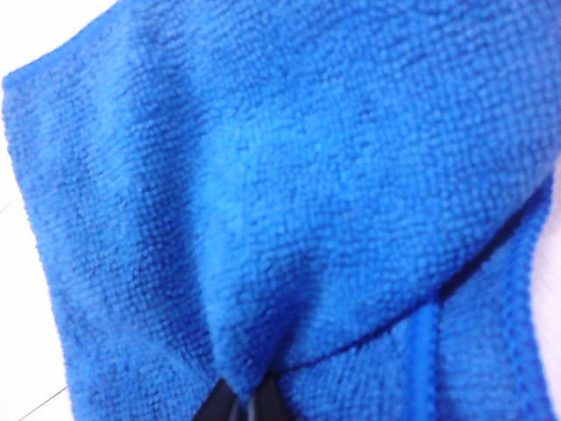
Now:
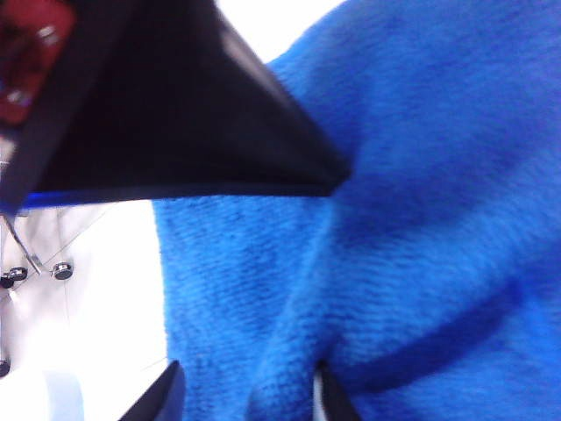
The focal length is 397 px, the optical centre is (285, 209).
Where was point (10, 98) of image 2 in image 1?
out of view
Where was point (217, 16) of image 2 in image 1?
out of view
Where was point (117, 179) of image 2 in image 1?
moved
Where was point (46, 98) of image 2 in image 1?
out of view
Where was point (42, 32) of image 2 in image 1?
out of view
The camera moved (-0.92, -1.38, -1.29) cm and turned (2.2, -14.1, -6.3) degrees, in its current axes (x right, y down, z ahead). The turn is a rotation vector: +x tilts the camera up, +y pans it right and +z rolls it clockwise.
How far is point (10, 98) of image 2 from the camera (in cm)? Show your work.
Same point in image 1: out of view, so can't triangulate
Estimated depth ≈ 5.7 cm
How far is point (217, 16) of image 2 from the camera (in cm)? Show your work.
Same point in image 1: out of view, so can't triangulate
Estimated depth ≈ 7.0 cm
